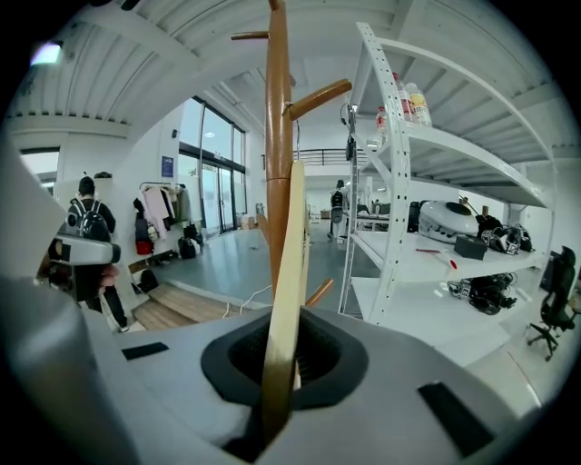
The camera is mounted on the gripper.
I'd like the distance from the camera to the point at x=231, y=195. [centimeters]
464.0 centimeters.

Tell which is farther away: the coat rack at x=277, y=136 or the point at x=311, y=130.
The point at x=311, y=130.

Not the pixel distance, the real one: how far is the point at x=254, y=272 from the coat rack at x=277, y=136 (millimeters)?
1949 millimeters.

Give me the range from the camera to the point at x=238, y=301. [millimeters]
1310 millimeters.

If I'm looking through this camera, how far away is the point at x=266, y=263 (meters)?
2.213 meters.

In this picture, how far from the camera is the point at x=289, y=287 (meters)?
0.085 meters.

